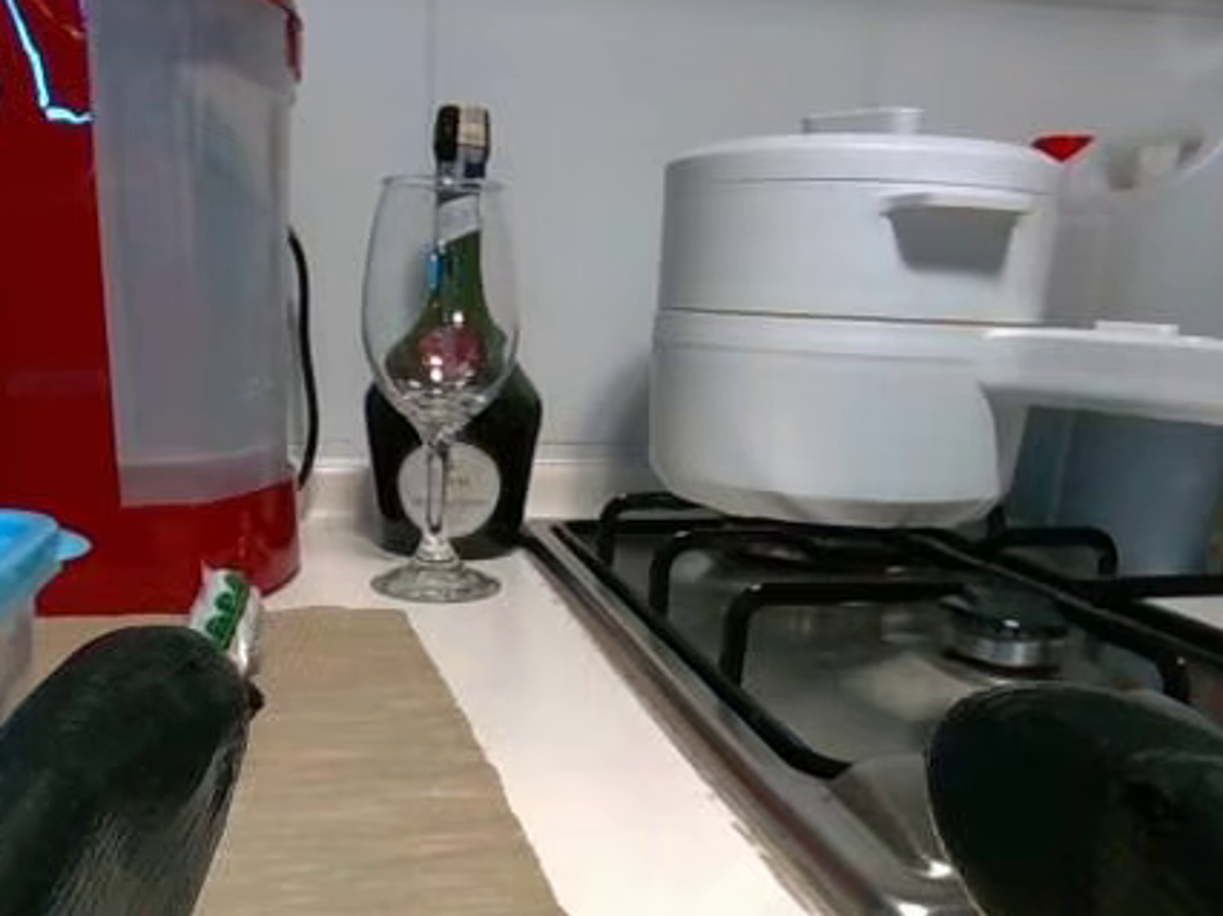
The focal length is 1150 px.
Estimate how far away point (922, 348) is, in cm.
49.9
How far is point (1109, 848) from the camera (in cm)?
7.7
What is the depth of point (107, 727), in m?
0.077
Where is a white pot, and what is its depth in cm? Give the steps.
Position in the image: (825, 225)
Edge pixels: (668, 207), (1055, 225)
Apparent span = √((1055 - 668)² + (225 - 207)²) = 387 px
True span ≈ 17.2 cm
Distance from the camera = focal length × true span / apparent span = 1150 × 17.2 / 387 = 51.1 cm
